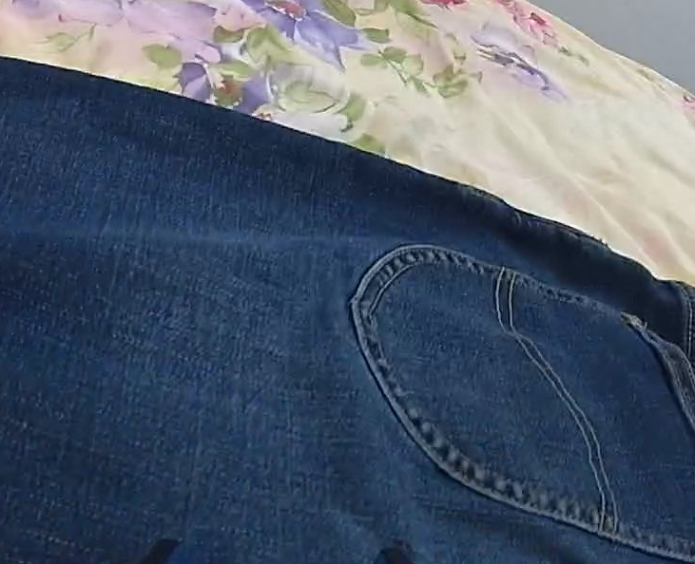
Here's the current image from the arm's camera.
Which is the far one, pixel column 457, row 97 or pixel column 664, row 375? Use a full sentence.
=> Depth comparison of pixel column 457, row 97 and pixel column 664, row 375: the farther is pixel column 457, row 97.
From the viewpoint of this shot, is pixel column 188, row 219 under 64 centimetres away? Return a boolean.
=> true
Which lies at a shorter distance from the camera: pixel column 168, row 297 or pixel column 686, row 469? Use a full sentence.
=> Checking pixel column 168, row 297 against pixel column 686, row 469, the one with less depth is pixel column 168, row 297.
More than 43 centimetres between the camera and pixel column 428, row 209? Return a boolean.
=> false
